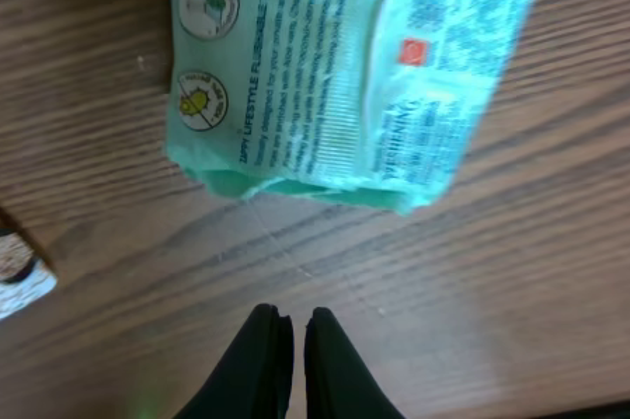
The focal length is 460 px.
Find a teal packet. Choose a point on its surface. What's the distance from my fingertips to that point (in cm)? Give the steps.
Where the fingertips would meet: pixel (288, 328), depth ~ 9.5 cm
Teal packet: pixel (350, 13), depth ~ 8.4 cm
Ahead = object depth - fingertip depth = 8.4 - 9.5 = -1.1 cm
Right of the fingertips ~ 1.1 cm
Down from the fingertips ~ -6.2 cm
Total distance = sqrt(ahead**2 + right**2 + down**2) = sqrt((-1.1)**2 + 1.1**2 + (-6.2)**2) = 6.4 cm
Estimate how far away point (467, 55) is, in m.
0.09
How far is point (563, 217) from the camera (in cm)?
16.2
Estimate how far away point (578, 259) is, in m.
0.17
